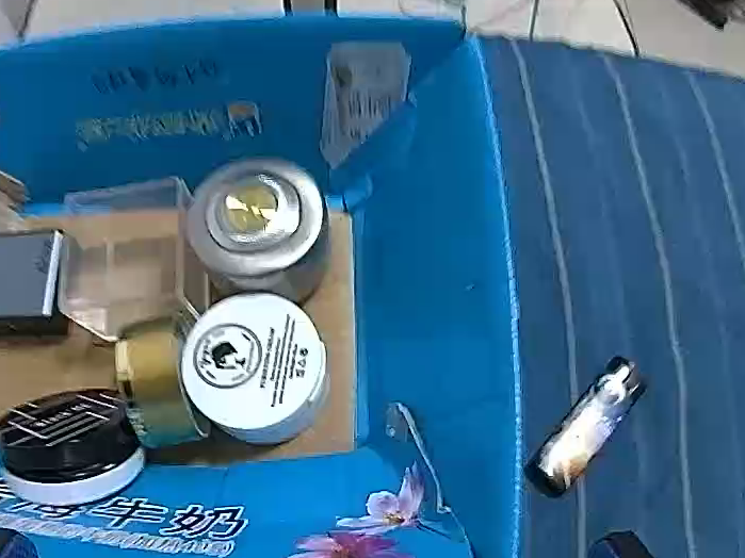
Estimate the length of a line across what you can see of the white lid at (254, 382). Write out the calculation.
Actual size ~ 7.2 cm
Edges: (254, 294), (254, 445)
Size in pixels = 445 - 294 = 151 px
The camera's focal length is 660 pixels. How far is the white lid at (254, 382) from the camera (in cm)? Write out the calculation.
Distance = focal length * actual size / size in pixels = 660 * 7.2 / 151 = 31.5 cm
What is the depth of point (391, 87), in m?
0.306
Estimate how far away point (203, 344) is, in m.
0.311
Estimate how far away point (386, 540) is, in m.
0.241
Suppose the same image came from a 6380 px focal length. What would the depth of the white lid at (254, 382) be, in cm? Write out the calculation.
Distance = focal length * actual size / size in pixels = 6380 * 7.2 / 151 = 304.2 cm
